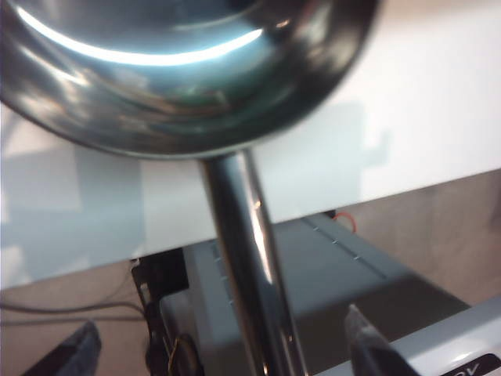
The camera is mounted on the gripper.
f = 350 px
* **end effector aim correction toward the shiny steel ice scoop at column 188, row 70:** 1.9 centimetres left and 5.2 centimetres up.
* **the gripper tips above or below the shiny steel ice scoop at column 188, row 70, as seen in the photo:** Below.
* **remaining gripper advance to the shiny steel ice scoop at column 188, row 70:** 8.2 centimetres.
